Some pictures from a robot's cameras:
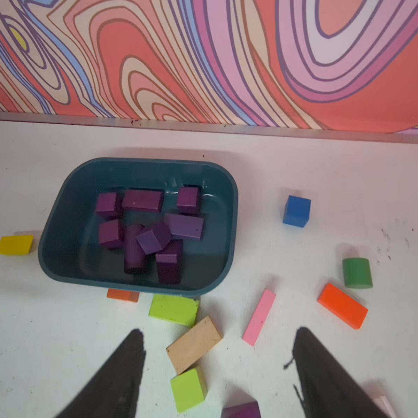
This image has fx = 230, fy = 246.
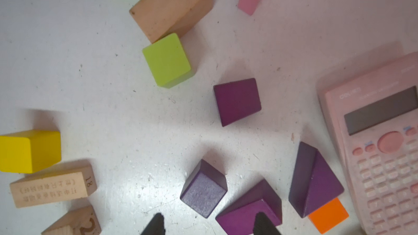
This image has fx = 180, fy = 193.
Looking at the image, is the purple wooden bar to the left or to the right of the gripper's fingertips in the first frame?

left

